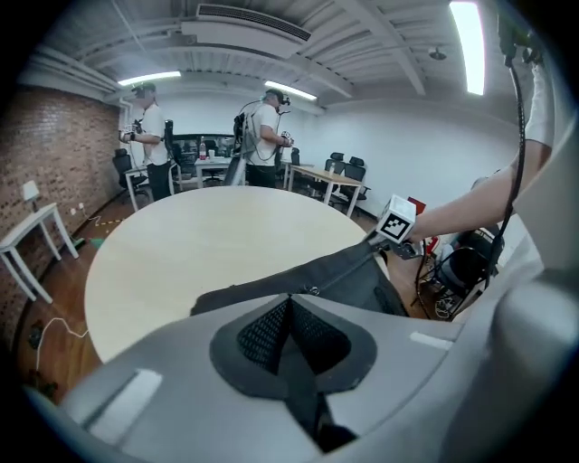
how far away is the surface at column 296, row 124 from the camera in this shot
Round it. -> 394cm
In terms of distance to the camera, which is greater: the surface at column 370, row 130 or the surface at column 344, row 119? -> the surface at column 344, row 119
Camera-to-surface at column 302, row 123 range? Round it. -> 400cm
